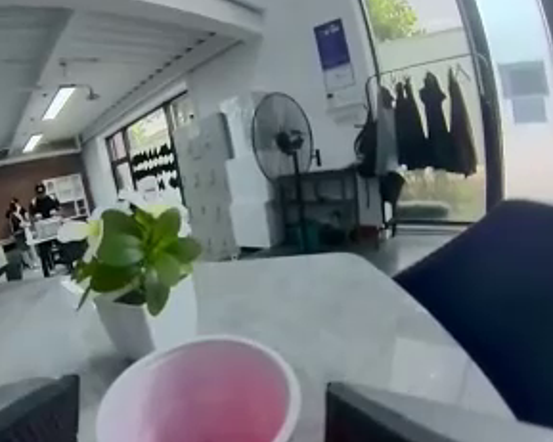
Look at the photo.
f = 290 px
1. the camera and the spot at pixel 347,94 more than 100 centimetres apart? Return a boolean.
True
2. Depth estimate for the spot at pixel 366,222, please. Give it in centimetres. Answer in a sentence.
The spot at pixel 366,222 sits 298.7 centimetres from the camera.
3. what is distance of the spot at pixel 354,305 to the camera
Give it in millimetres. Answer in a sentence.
The z-distance from the camera to the spot at pixel 354,305 is 298 millimetres.
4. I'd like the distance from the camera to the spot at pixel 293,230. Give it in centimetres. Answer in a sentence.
The spot at pixel 293,230 lies at roughly 317.5 centimetres from the camera.
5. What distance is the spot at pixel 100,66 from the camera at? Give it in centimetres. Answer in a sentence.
The spot at pixel 100,66 lies at roughly 301.9 centimetres from the camera.
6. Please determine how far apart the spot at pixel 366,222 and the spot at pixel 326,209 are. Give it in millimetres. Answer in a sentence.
The real-world distance between the spot at pixel 366,222 and the spot at pixel 326,209 is approximately 443 millimetres.
